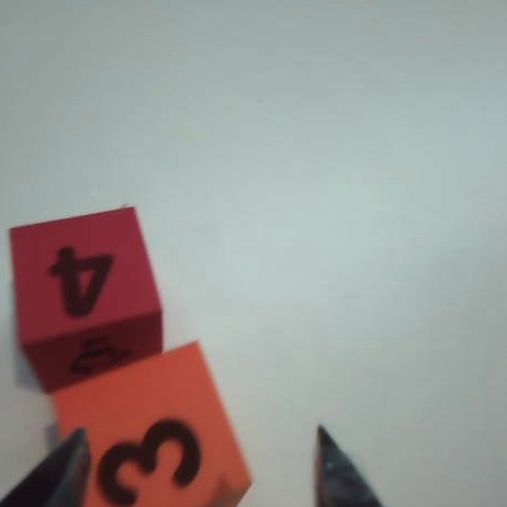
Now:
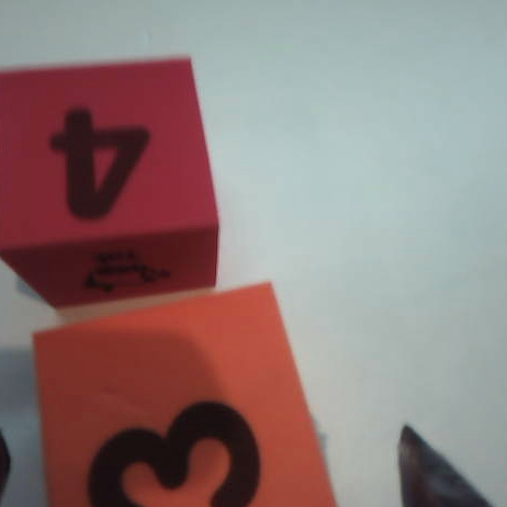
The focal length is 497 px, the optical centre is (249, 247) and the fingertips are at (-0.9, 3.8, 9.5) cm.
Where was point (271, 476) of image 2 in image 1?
[207, 457]
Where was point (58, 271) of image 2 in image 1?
[57, 358]
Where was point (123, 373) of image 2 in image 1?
[111, 409]
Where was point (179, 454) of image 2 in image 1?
[150, 453]
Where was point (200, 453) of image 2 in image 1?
[163, 451]
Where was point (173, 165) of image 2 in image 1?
[130, 275]
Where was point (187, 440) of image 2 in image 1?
[154, 444]
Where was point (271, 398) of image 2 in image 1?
[203, 411]
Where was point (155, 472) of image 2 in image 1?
[136, 466]
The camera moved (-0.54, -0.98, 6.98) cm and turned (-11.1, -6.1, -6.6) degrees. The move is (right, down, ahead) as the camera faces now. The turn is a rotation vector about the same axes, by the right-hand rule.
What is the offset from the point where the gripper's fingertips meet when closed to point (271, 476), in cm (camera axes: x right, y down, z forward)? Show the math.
Same point in image 1: (207, 457)
Lens distortion: small
Without the rotation = (207, 457) rotated by (11.1, 6.1, 6.6) degrees = (244, 347)
Disparity in y = 347 - 476 = -129 px
Pixels from centre = 347 - 247 = 100 px
Depth = (focal length × move down - pixels from centre × move ahead) / disparity = (497 × (-0.98) - 100 × 6.98) / (-129) = (-487.06 - 698) / (-129) = -1185.06 / (-129) = 9.2 cm
Right of the camera = (x - centre x) × depth / focal length = (271 - 249) × 9.2 / 497 = 0.4 cm
Down from the camera = (y - centre y) × depth / focal length = (476 - 247) × 9.2 / 497 = 4.2 cm
Offset = (right, down, depth) - fingertips = (0.4, 4.2, 9.2) - (-0.9, 3.8, 9.5) = (1.3, 0.4, -0.3) cm
Would the fingertips close on that exact spot? yes
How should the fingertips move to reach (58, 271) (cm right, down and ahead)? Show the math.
Same point in image 1: (57, 358)
Lens distortion: small
Without the rotation = (57, 358) rotated by (11.1, 6.1, 6.6) degrees = (113, 240)
Disparity in x = 113 - 58 = 55 px
Pixels from centre = 113 - 249 = -136 px
Depth = (focal length × move right - pixels from centre × move ahead) / disparity = (497 × (-0.54) - (-136) × 6.98) / 55 = (-268.38 - (-949.28)) / 55 = 680.9 / 55 = 12.4 cm
Right of the camera = (x - centre x) × depth / focal length = (58 - 249) × 12.4 / 497 = -4.8 cm
Down from the camera = (y - centre y) × depth / focal length = (271 - 247) × 12.4 / 497 = 0.6 cm
Offset = (right, down, depth) - fingertips = (-4.8, 0.6, 12.4) - (-0.9, 3.8, 9.5) = (-3.9, -3.2, 2.9) cm
Would the fingertips close on that exact spot? no
